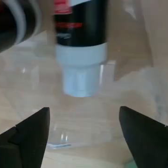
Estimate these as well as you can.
Input: How far into the scene is the black bottle near (80, 28), counting from the camera?
Output: roughly 7.6 cm
Input: State the lateral offset of the black bottle near (80, 28) with respect to the gripper tips.
Output: left by 0.5 cm
Input: What up/down adjustment of the end effector, in its own frame, centers it on the black bottle near (80, 28)?
Output: up by 5.7 cm
